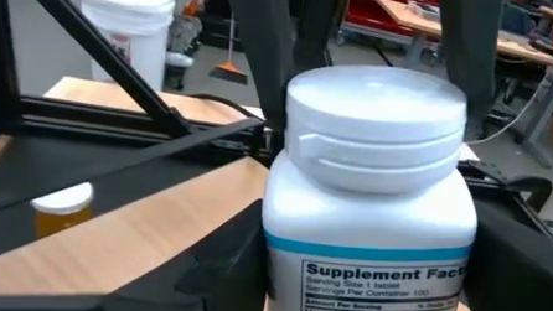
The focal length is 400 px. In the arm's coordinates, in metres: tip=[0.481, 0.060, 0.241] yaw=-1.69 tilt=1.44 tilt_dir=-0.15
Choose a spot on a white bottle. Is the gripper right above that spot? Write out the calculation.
White bottle: at (370, 211)
Going straight down, the gripper lands at: (359, 213)
Gap right in the image: about -0.004 m
Gap up in the image: about -0.023 m
Image right, in the arm's axes = (cos(yaw), sin(yaw)) = (cos(-1.69), sin(-1.69)) = (-0.119, -0.993)
Image up, in the arm's axes = (-sin(yaw), cos(yaw)) = (0.993, -0.119)
Move = gap right * image right + gap up * image up = -0.004 * (-0.119, -0.993) + (-0.023) * (0.993, -0.119) = (-0.022, 0.007) m
New position = tip + move = (0.481, 0.060) + (-0.022, 0.007) = (0.459, 0.067) m
Length of the move = sqrt((-0.022)^2 + 0.007^2) = 0.023 m
Lined up (within 0.02 m)? 0.023 >= 0.02, so no
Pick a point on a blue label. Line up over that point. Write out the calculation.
Blue label: at (282, 243)
Going straight down, the gripper lands at: (359, 213)
Gap right in the image: about -0.019 m
Gap up in the image: about -0.022 m
Image right, in the arm's axes = (cos(yaw), sin(yaw)) = (cos(-1.69), sin(-1.69)) = (-0.119, -0.993)
Image up, in the arm's axes = (-sin(yaw), cos(yaw)) = (0.993, -0.119)
Move = gap right * image right + gap up * image up = -0.019 * (-0.119, -0.993) + (-0.022) * (0.993, -0.119) = (-0.020, 0.021) m
New position = tip + move = (0.481, 0.060) + (-0.020, 0.021) = (0.461, 0.081) m
Length of the move = sqrt((-0.020)^2 + 0.021^2) = 0.029 m
Lined up to begin with (within 0.02 m)? 0.029 >= 0.02, so no
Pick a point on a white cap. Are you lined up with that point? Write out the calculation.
White cap: at (68, 200)
Going straight down, the gripper lands at: (359, 213)
Gap right in the image: about -0.187 m
Gap up in the image: about 0.185 m
Image right, in the arm's axes = (cos(yaw), sin(yaw)) = (cos(-1.69), sin(-1.69)) = (-0.119, -0.993)
Image up, in the arm's axes = (-sin(yaw), cos(yaw)) = (0.993, -0.119)
Move = gap right * image right + gap up * image up = -0.187 * (-0.119, -0.993) + 0.185 * (0.993, -0.119) = (0.206, 0.164) m
New position = tip + move = (0.481, 0.060) + (0.206, 0.164) = (0.687, 0.224) m
Length of the move = sqrt(0.206^2 + 0.164^2) = 0.263 m
Lined up (within 0.02 m)? 0.263 >= 0.02, so no
